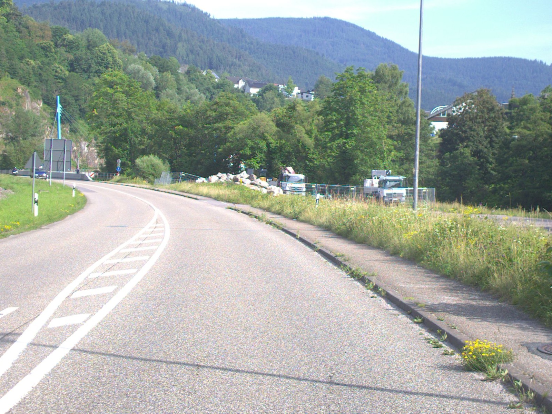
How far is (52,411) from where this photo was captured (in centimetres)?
803

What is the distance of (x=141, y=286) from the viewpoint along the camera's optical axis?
698 inches

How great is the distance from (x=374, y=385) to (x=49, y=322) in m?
5.02

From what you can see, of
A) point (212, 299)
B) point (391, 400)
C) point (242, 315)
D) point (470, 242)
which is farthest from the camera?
point (470, 242)

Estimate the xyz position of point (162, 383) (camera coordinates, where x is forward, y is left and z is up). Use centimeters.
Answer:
(919, 89, -137)

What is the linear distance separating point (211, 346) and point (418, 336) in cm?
232

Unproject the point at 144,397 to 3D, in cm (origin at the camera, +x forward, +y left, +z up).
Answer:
(857, 96, -138)

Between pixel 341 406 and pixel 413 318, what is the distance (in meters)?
5.57

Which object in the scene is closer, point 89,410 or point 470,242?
point 89,410

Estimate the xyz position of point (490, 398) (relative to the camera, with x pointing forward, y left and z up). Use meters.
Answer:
(8.65, -1.56, -1.39)

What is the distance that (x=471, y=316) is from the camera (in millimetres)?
13625

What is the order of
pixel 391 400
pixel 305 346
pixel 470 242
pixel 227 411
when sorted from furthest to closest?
pixel 470 242 > pixel 305 346 > pixel 391 400 > pixel 227 411

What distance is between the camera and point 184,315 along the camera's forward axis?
45.9 ft

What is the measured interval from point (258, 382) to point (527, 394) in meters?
2.09

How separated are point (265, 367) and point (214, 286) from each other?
26.4 ft

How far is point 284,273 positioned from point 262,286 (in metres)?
2.50

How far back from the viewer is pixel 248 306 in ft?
49.3

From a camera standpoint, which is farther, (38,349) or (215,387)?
(38,349)

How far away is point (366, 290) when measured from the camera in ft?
57.6

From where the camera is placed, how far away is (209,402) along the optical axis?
842cm

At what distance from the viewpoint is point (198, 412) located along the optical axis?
26.3ft

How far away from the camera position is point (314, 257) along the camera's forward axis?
24958 mm
